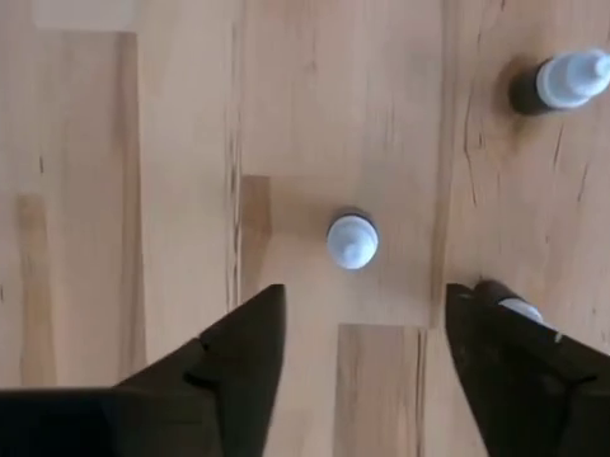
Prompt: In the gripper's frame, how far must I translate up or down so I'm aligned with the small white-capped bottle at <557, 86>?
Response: Up: 53mm

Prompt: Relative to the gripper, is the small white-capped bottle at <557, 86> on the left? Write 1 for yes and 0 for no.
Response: 0

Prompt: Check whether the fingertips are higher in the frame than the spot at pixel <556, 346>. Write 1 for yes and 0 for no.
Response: 1

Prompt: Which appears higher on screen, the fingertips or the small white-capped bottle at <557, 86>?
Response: The small white-capped bottle at <557, 86>

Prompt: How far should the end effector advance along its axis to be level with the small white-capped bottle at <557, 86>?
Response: Approximately 48mm

